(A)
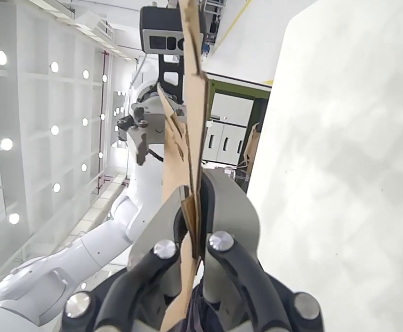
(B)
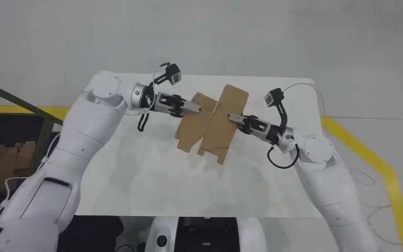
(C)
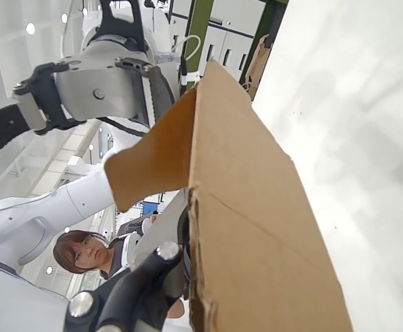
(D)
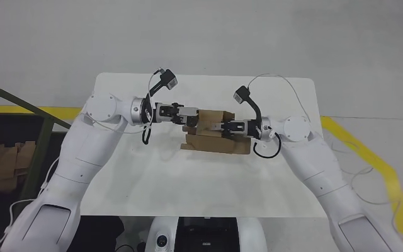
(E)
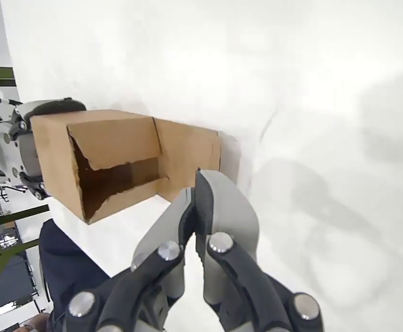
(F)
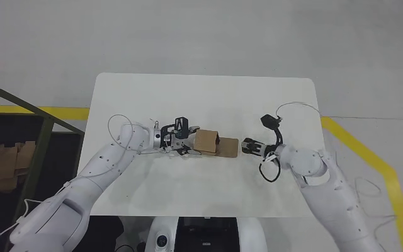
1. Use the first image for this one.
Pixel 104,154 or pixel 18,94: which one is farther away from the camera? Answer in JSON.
{"value": "pixel 104,154"}
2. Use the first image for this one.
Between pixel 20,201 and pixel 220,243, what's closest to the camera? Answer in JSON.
{"value": "pixel 220,243"}
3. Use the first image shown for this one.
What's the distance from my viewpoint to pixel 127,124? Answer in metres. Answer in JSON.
{"value_m": 0.25}
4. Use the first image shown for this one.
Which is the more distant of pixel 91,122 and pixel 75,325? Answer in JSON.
{"value": "pixel 91,122"}
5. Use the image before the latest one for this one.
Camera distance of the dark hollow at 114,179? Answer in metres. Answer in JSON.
{"value_m": 0.22}
